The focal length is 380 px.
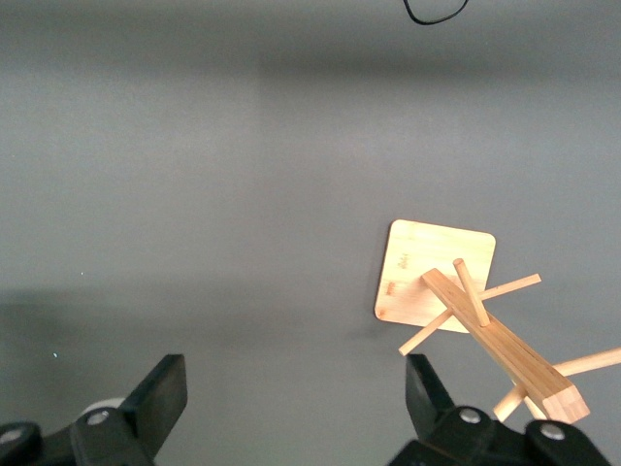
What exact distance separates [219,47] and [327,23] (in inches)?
6.33

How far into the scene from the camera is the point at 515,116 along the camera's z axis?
552 mm

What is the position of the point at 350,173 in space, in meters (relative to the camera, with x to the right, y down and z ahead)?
(0.057, -0.093, 0.570)

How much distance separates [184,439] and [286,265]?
0.36 metres

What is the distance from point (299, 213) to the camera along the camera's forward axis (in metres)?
0.58

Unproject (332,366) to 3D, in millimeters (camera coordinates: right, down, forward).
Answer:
(32, 217, 617)

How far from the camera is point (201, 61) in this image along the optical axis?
55.1 cm

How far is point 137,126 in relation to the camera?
567 mm

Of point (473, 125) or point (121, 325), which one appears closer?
point (473, 125)

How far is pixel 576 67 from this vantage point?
1.773 ft

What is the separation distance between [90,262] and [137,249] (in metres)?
0.08

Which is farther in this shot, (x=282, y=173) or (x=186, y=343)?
(x=186, y=343)

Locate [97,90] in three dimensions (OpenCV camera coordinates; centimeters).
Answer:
(-32.5, -21.7, 56.1)

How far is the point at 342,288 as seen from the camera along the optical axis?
59.7 centimetres

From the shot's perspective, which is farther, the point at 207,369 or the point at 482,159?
the point at 207,369

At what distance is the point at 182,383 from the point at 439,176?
505 millimetres

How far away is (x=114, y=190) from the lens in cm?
58.3

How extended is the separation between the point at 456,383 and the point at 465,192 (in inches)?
12.37

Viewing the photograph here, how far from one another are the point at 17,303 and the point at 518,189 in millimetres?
821

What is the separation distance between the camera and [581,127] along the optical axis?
55.2 cm

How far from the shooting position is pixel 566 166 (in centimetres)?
56.1
